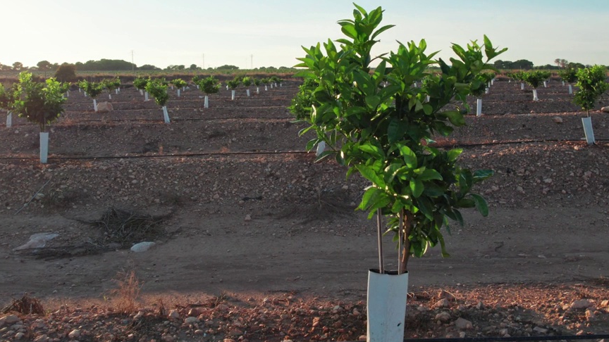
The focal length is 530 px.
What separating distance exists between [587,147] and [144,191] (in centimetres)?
1029

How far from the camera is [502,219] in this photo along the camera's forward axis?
9.87 meters

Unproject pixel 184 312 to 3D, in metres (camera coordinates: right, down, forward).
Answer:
(-1.24, 1.46, 5.61)

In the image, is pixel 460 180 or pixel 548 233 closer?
pixel 460 180

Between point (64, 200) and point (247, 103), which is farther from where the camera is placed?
point (247, 103)

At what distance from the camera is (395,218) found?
4000 millimetres

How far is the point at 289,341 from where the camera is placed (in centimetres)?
479

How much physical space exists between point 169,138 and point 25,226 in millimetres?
9548

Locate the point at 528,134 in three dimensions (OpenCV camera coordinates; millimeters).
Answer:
(8005, -1321, 18419)

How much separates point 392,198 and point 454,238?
6077 millimetres

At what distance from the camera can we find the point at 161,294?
23.6 feet

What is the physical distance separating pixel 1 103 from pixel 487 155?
23.6 meters

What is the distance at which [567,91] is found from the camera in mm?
38713

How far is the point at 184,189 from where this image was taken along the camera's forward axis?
38.6 ft

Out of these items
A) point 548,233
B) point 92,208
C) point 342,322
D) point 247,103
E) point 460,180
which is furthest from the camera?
point 247,103

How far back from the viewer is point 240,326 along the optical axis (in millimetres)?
5082

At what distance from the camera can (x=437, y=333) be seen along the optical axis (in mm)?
4851

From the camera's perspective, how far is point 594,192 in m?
10.7

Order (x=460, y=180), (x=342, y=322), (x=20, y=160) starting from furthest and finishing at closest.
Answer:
(x=20, y=160) → (x=342, y=322) → (x=460, y=180)

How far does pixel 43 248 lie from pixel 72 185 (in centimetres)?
304

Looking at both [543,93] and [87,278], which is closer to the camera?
[87,278]

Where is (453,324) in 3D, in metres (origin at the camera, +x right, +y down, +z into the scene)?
(1.40, 1.44, 4.97)

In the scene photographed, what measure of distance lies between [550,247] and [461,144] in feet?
19.4
